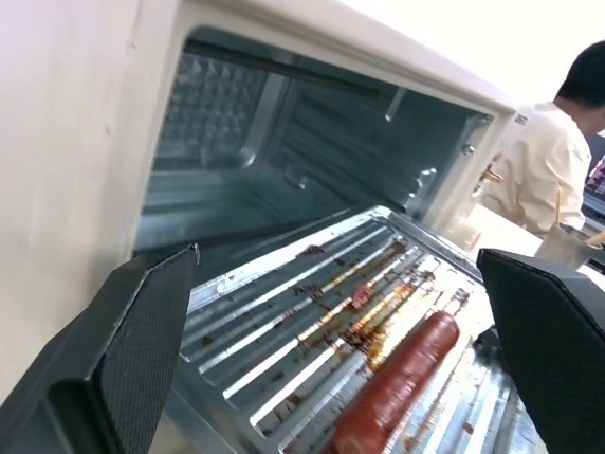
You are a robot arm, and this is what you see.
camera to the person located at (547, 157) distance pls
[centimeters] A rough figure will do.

117cm.

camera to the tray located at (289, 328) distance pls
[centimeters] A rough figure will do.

22cm.

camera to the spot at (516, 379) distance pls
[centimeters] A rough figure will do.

8cm.

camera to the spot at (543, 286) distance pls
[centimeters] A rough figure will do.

8cm.

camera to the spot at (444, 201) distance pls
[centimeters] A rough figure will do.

36cm.

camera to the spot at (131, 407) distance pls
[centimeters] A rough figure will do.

7cm.

